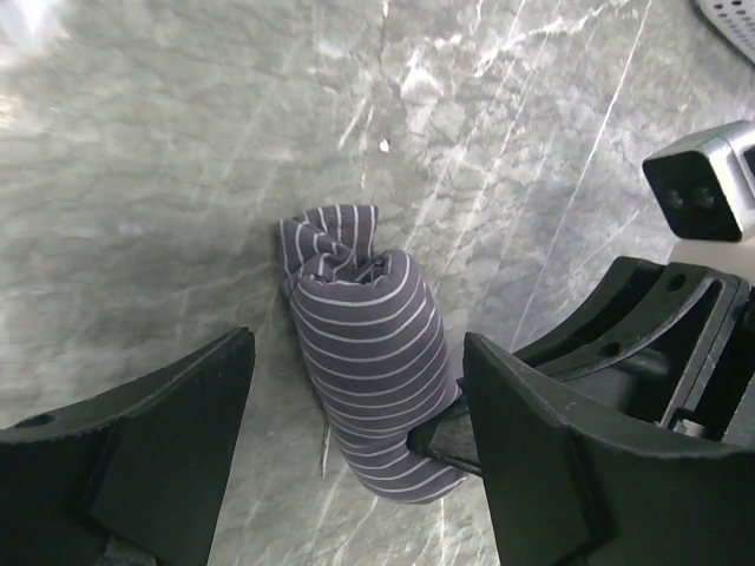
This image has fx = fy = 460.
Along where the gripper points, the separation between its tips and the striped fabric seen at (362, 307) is 1.1 cm.
